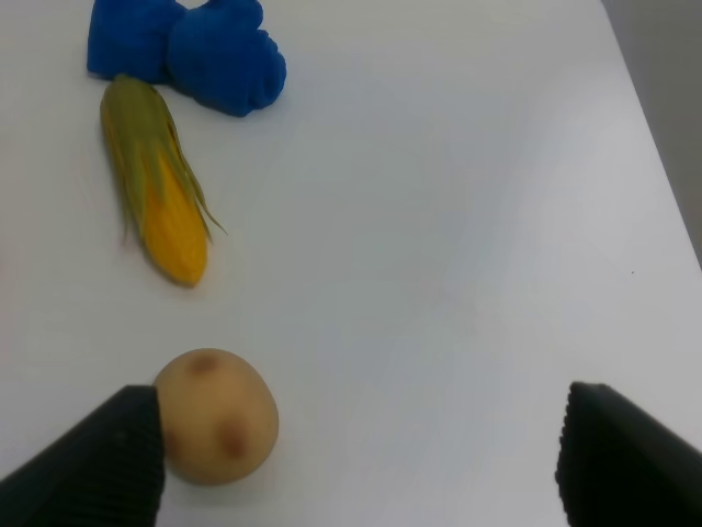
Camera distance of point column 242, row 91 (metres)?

0.539 m

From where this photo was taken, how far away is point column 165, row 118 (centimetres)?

50.0 cm

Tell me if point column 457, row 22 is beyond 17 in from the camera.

Yes

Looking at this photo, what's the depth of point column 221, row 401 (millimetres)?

339 mm

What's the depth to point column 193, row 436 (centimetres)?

33.7 cm

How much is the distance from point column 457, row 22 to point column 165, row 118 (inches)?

12.2 in

